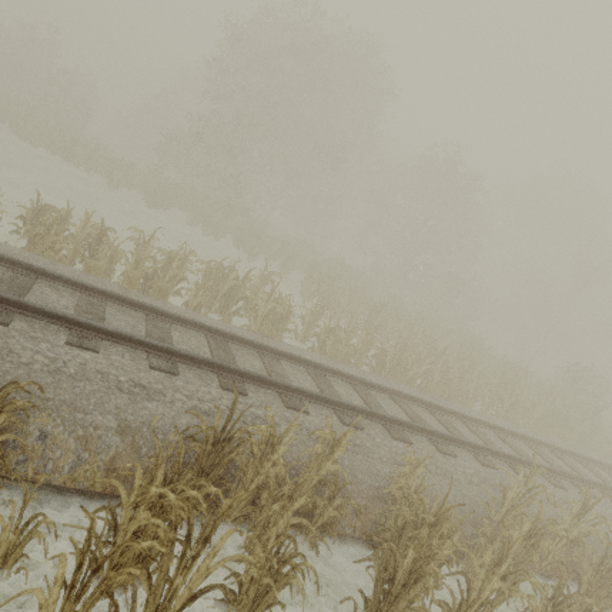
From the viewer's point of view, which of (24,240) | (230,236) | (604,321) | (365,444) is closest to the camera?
(365,444)

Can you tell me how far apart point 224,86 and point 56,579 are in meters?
25.1

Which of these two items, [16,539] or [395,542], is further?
[395,542]

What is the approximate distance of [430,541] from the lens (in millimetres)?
6238

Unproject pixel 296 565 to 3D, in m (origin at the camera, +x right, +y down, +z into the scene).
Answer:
(-0.11, 2.45, 4.68)

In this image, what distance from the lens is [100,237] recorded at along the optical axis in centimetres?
1163

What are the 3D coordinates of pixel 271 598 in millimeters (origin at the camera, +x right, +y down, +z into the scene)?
(-352, 2821, 4789)

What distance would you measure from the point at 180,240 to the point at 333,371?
13.1m

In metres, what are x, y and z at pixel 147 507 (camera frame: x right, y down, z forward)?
(-1.53, 1.90, 4.55)

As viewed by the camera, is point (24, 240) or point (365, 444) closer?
point (365, 444)

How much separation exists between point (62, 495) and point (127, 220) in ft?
54.7

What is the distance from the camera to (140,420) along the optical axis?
19.6 ft

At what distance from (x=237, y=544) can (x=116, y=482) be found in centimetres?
236

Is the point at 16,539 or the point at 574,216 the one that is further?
the point at 574,216

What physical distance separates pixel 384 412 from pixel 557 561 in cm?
371

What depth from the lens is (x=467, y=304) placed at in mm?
33769

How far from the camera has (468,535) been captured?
26.8 ft

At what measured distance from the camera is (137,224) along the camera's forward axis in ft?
65.2

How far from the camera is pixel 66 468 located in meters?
5.19

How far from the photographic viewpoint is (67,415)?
538 centimetres

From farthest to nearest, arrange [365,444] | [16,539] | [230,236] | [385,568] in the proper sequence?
[230,236], [365,444], [385,568], [16,539]

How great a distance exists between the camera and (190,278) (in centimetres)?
1634
